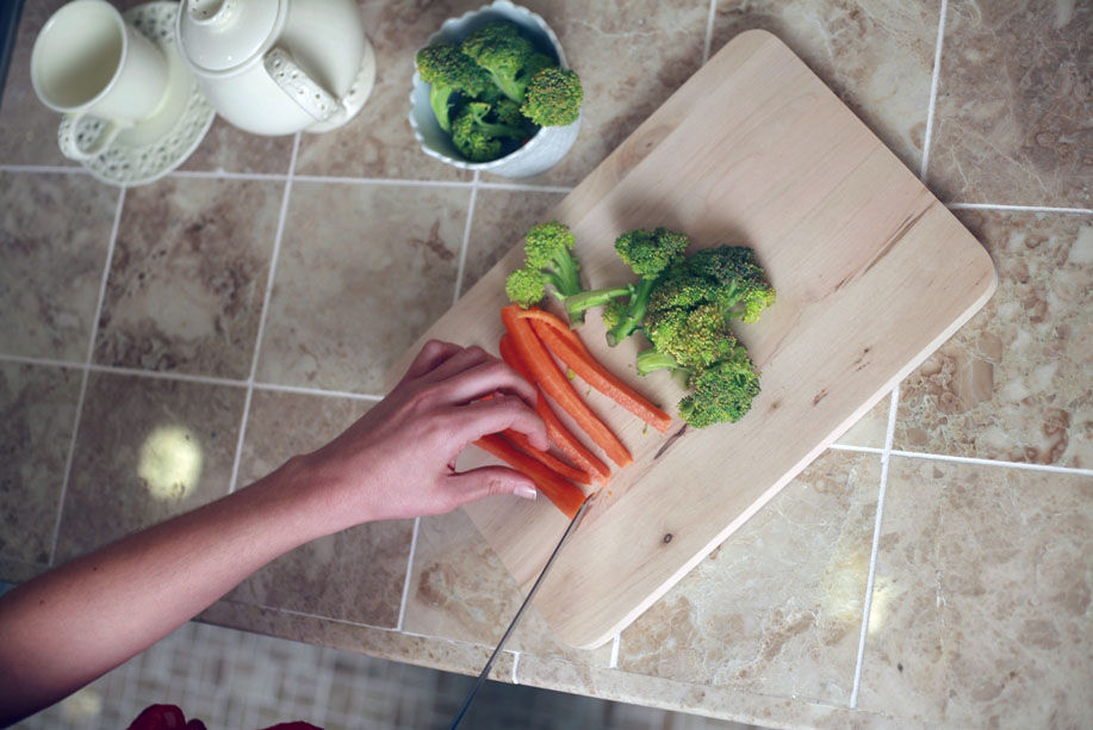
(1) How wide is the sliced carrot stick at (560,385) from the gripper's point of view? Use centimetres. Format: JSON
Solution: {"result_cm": 1.4}
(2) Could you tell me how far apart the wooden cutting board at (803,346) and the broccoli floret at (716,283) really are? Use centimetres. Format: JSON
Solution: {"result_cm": 6.2}
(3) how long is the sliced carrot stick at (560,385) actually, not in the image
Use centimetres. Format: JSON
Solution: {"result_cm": 11.8}
